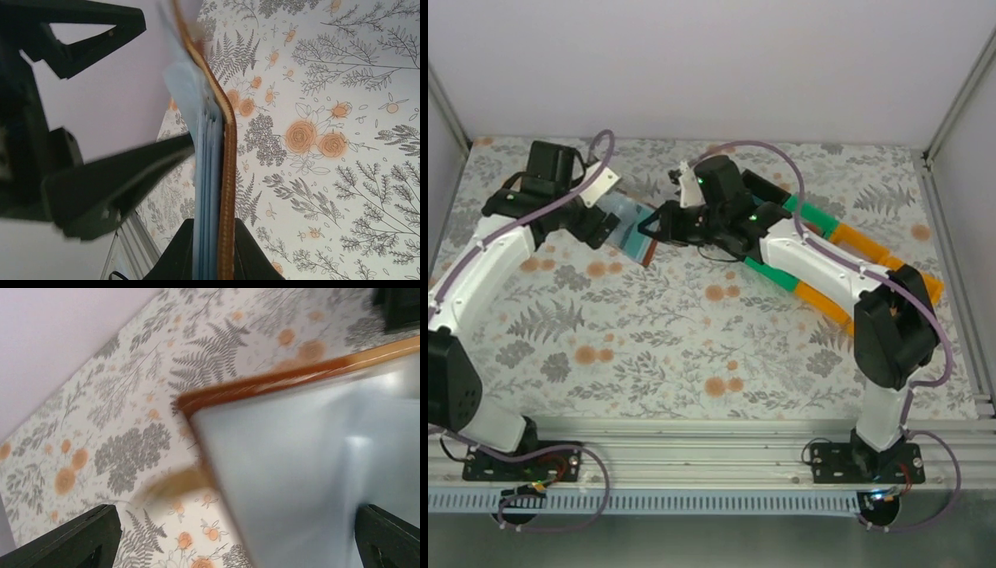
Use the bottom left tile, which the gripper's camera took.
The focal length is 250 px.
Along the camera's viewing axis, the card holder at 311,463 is 0.094 m out.
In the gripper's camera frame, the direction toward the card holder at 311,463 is up.
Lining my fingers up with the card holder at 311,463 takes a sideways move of 0.027 m right.
